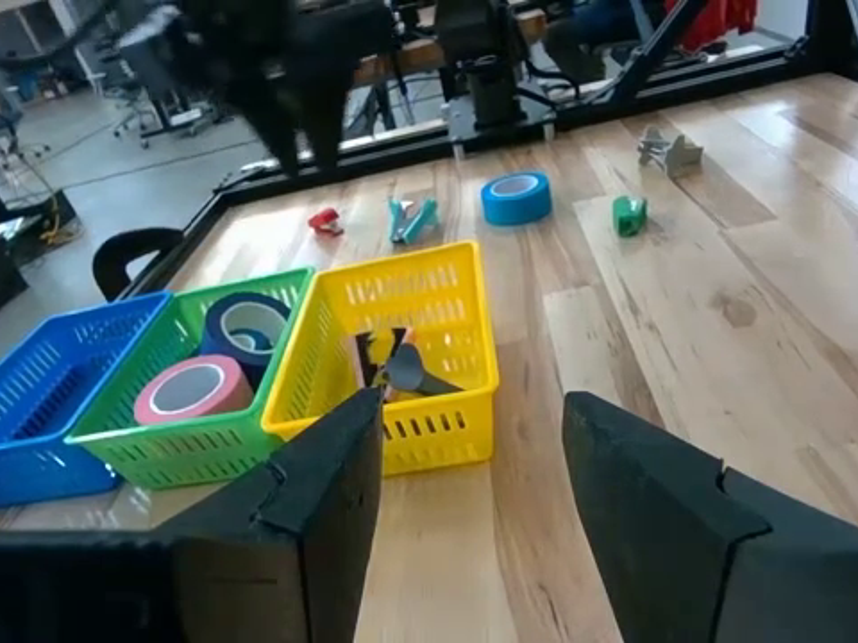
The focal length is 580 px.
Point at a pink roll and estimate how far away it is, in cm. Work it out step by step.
Position in the image: (199, 390)
Edge pixels: (139, 398), (244, 378)
Size in the image = sqrt((244 - 139)**2 + (398 - 378)**2) = 107 px
Physical size ~ 6.3 cm
Depth = focal length * physical size / size in the image = 580 * 6.3 / 107 = 34.1 cm
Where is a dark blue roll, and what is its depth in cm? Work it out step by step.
Position in the image: (517, 195)
Edge pixels: (483, 204), (549, 193)
Size in the image = sqrt((549 - 483)**2 + (204 - 193)**2) = 67 px
Physical size ~ 5.8 cm
Depth = focal length * physical size / size in the image = 580 * 5.8 / 67 = 50.2 cm
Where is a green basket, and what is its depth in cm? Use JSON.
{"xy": [192, 452], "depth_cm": 30.2}
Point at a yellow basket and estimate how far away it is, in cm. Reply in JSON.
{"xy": [417, 288], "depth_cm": 38.9}
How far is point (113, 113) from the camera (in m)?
4.583
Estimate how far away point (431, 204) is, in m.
0.572
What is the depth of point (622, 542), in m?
0.082
